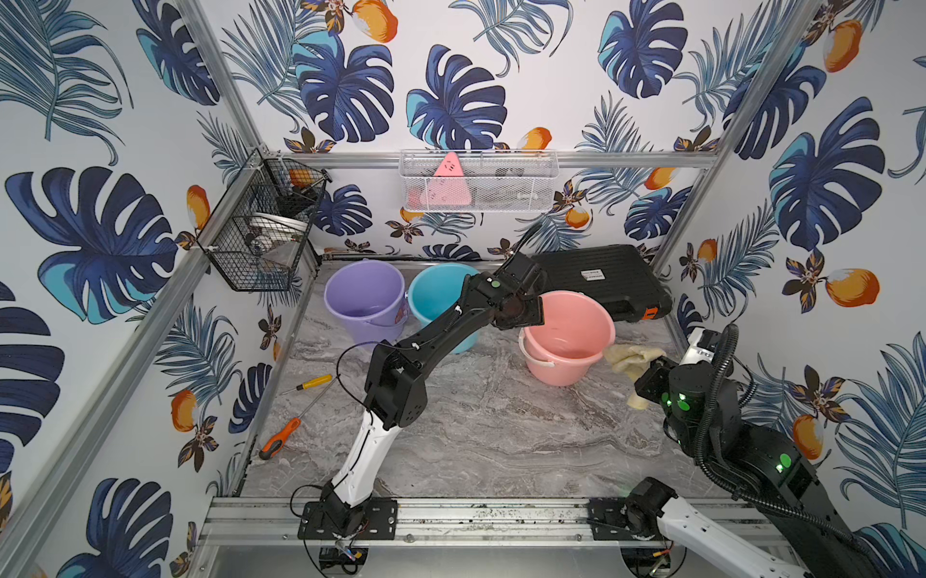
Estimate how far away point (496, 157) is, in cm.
93.9
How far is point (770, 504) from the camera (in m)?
0.40
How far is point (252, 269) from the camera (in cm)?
84.5
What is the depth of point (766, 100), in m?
0.82
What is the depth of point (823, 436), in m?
0.67
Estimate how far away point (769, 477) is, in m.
0.41
